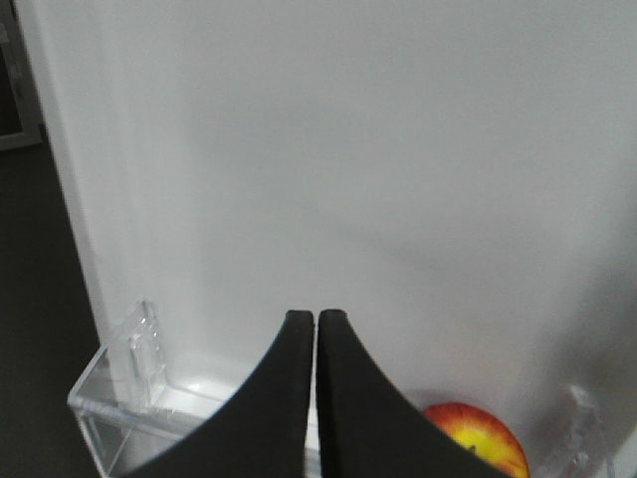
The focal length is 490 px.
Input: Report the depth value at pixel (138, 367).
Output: 12.2 inches.
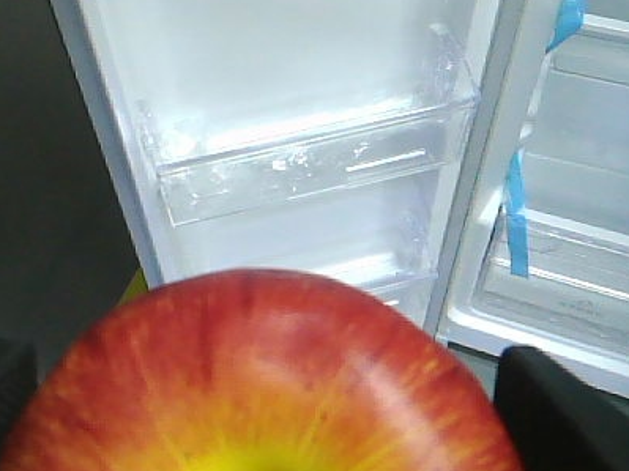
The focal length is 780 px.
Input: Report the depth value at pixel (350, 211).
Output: 33.6 inches.
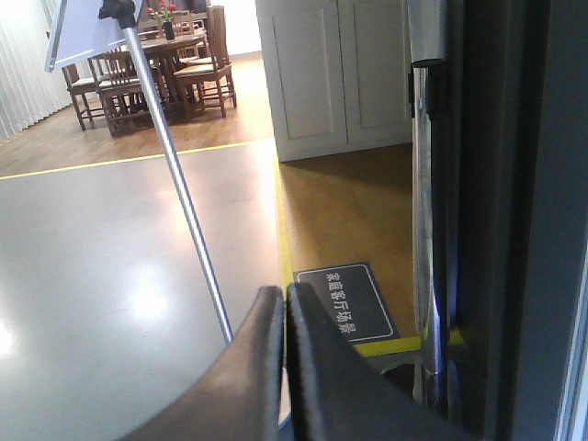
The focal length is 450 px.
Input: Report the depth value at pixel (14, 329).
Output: 69.6 inches.
